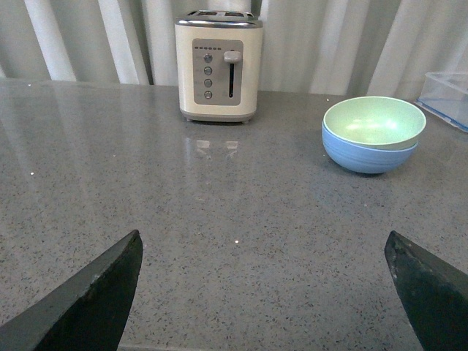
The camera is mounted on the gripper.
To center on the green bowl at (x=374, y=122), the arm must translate right.
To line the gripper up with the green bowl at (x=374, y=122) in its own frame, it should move 0.22 metres to the right and 0.08 metres down.
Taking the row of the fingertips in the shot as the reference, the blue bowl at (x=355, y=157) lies above it.
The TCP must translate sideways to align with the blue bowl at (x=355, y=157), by 0.15 metres to the right.
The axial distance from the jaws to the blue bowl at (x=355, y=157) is 0.27 metres.
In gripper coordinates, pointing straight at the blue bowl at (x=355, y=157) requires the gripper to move down.
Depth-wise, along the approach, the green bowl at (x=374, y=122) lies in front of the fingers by 0.37 metres.
